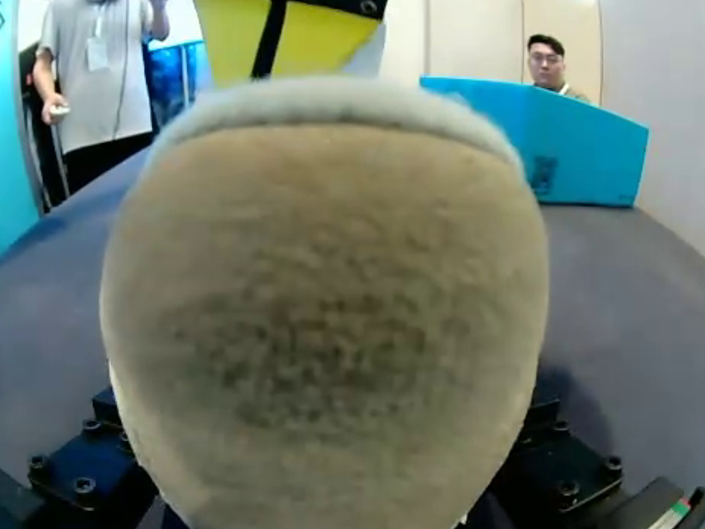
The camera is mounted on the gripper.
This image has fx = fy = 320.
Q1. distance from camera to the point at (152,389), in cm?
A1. approx. 3.8 cm

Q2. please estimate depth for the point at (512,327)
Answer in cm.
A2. approx. 4.3 cm

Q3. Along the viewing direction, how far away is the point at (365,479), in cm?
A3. approx. 4.1 cm

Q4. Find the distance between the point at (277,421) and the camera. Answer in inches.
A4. approx. 1.5 in

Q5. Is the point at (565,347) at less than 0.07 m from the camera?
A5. no

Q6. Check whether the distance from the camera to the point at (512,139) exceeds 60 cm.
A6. no

